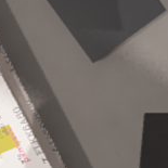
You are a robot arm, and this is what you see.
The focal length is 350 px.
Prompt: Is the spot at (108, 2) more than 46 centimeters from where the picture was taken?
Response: no

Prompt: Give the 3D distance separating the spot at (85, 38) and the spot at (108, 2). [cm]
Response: about 2.4 centimeters

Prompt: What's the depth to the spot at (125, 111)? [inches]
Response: about 8.1 inches

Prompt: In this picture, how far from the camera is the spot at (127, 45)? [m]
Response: about 0.197 meters

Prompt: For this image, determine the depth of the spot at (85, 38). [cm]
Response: about 19.9 centimeters

